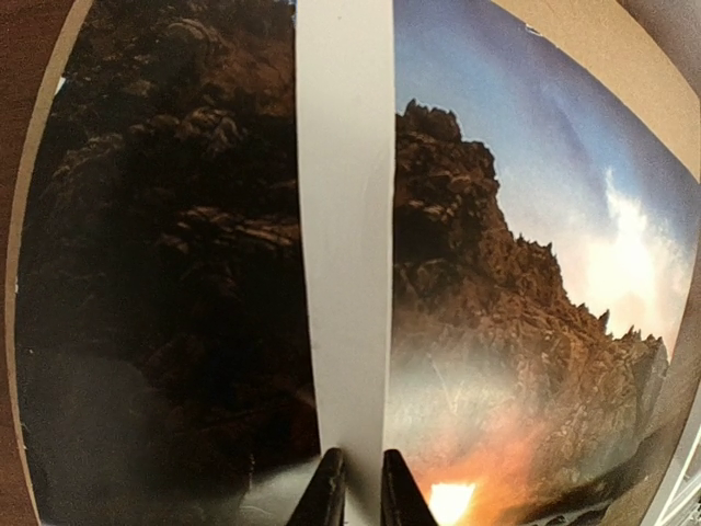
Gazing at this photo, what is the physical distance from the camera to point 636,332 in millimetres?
145

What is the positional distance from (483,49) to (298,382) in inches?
4.50

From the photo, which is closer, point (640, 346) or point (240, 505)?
point (240, 505)

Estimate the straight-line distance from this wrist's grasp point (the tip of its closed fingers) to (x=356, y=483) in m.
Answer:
0.011

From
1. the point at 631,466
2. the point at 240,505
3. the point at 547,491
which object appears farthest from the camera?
the point at 631,466

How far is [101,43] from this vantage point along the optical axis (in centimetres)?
6.4

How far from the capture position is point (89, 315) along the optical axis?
0.243ft

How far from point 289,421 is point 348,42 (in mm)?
103

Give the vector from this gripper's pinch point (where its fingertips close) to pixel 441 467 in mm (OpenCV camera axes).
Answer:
(28, 15, 23)

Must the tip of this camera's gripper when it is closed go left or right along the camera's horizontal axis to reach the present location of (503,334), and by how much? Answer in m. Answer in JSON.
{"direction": "right", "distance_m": 0.046}

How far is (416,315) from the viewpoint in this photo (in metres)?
0.103

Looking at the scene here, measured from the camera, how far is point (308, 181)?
0.086m

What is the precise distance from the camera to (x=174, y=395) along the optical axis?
0.084 m

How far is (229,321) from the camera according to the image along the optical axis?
86 millimetres

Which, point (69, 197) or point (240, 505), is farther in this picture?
point (240, 505)

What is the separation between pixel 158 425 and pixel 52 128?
3.22 inches

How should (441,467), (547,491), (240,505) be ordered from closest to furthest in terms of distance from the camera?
(240,505) < (441,467) < (547,491)

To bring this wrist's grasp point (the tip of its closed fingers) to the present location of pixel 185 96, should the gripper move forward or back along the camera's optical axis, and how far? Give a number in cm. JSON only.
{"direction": "back", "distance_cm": 1.9}

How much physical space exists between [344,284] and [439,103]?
5.7 centimetres

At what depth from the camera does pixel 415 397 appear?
0.107 meters

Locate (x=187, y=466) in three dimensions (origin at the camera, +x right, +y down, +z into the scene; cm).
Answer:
(-4.9, 5.4, 8.7)

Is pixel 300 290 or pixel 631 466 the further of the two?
pixel 631 466

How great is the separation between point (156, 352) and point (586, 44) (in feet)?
0.612

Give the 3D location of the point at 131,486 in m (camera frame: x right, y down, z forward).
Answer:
(-0.067, 0.062, 0.082)

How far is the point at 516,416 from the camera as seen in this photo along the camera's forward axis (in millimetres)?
124

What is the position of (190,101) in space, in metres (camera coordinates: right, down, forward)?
(-0.041, -0.041, 0.075)

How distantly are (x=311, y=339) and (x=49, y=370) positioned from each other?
0.242ft
